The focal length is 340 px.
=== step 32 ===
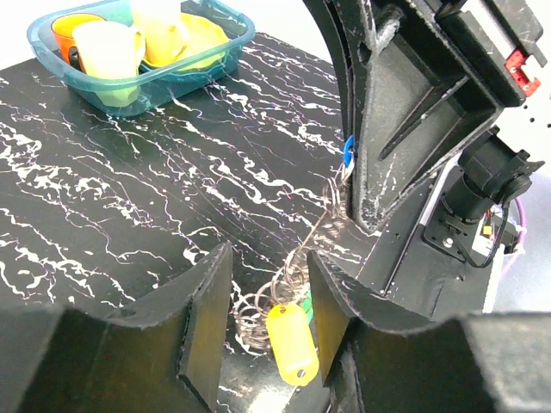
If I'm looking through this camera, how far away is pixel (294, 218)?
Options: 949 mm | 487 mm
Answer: 487 mm
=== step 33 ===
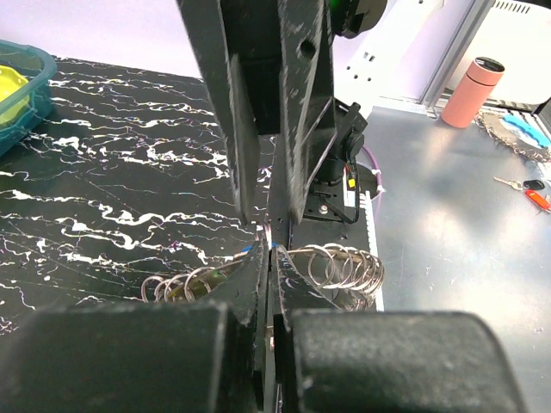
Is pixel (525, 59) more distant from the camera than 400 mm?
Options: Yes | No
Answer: Yes
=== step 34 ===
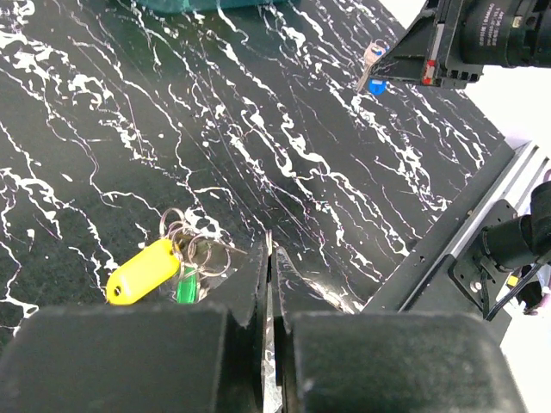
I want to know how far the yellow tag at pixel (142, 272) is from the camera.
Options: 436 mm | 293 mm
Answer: 293 mm
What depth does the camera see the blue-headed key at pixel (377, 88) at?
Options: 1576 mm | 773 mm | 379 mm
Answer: 379 mm
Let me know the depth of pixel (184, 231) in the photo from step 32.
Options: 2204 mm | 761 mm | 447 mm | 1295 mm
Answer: 447 mm
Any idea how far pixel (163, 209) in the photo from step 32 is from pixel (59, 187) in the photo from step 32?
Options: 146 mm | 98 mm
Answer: 146 mm
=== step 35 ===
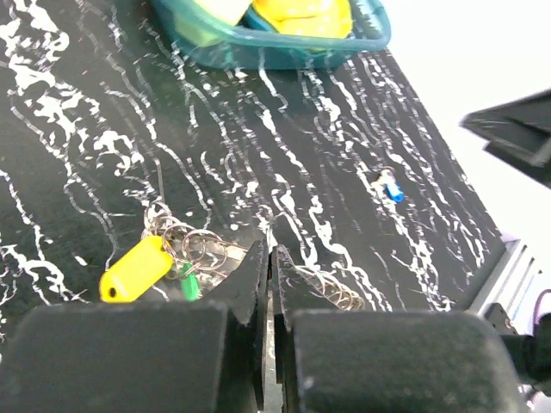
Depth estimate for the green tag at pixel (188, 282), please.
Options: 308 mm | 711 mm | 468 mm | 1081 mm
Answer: 308 mm
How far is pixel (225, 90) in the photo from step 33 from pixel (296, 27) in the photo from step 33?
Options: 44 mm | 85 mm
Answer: 44 mm
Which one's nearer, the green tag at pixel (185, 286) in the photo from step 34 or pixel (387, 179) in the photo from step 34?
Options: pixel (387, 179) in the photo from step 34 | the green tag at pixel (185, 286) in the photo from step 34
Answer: the green tag at pixel (185, 286) in the photo from step 34
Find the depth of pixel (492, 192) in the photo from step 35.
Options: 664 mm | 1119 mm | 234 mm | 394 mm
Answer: 664 mm
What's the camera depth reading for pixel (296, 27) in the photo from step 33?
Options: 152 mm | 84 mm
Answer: 152 mm
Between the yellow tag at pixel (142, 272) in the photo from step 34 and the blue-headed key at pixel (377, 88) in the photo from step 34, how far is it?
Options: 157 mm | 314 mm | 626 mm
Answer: 314 mm
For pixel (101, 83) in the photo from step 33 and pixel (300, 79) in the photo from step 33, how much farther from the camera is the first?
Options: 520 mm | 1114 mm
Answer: 520 mm
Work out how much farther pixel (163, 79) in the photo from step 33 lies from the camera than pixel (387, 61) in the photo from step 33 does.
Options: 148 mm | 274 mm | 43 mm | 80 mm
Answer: 274 mm
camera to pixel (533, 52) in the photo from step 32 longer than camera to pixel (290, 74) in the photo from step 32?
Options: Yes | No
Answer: No
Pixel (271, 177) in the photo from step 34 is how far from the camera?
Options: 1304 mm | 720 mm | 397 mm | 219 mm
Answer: 397 mm
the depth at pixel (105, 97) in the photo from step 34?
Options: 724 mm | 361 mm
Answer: 361 mm
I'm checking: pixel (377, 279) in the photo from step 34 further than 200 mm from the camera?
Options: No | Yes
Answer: Yes
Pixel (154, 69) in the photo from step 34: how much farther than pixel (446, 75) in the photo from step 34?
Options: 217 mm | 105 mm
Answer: 105 mm
